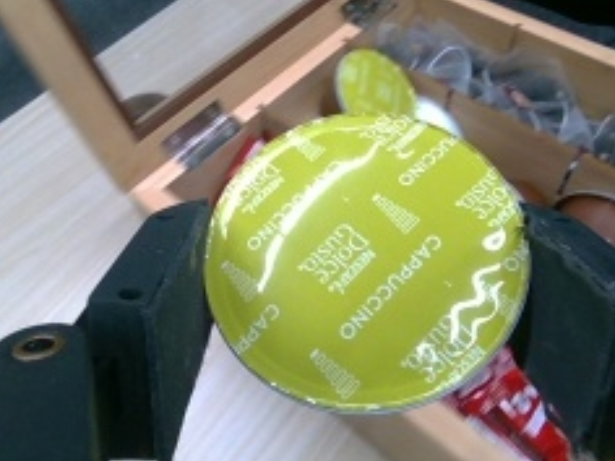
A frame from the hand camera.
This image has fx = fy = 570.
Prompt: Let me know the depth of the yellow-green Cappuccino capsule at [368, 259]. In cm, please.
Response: 8.4cm

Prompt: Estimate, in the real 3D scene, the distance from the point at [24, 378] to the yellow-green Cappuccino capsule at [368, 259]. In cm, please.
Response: 4.7cm

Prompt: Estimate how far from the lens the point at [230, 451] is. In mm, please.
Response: 265mm

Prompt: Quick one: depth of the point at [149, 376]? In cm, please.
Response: 7.0cm

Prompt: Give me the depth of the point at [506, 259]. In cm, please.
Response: 8.5cm

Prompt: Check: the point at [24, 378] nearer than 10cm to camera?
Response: yes

